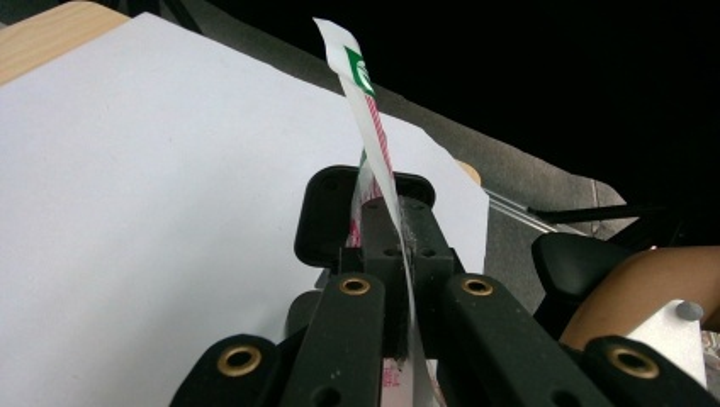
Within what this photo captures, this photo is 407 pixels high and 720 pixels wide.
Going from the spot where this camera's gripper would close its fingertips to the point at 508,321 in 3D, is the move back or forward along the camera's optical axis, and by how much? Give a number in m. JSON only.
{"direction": "back", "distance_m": 0.051}

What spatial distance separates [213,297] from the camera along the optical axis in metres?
0.288

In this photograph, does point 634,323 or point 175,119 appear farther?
point 175,119

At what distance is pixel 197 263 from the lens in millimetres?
301

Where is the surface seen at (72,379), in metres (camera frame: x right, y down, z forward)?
(-0.183, 0.113, 0.233)

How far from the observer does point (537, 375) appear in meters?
0.050

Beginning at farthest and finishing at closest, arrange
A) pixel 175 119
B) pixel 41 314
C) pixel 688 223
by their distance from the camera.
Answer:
pixel 688 223 > pixel 175 119 > pixel 41 314

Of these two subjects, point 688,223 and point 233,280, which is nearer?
point 233,280

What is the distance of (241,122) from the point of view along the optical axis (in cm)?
40.9

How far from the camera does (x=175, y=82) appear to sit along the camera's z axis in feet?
1.372

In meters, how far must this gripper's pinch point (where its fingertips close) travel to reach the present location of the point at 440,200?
0.319

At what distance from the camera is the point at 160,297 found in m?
0.277

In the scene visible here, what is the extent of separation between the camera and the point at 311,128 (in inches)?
17.15

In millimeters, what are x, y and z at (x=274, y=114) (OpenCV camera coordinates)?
(-99, -104, 432)

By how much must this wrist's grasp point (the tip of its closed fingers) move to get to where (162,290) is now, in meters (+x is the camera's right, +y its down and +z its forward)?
(-0.161, 0.061, 0.168)

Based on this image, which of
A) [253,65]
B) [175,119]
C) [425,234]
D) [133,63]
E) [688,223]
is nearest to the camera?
[425,234]

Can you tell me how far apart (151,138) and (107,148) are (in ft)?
0.128

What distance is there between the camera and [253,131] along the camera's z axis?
40.7 centimetres

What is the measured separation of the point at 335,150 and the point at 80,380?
11.81 inches

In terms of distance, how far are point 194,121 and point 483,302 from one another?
0.395m

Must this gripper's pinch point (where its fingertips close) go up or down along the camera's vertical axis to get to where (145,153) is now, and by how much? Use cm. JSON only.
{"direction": "up", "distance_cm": 5.4}

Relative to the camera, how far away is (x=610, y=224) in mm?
1541

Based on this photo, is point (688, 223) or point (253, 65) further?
point (688, 223)

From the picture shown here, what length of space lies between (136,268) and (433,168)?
1.070 feet

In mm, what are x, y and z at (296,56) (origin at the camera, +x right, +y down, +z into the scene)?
(-265, -626, 1570)

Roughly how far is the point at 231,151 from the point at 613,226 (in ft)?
5.531

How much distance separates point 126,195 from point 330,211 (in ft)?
0.731
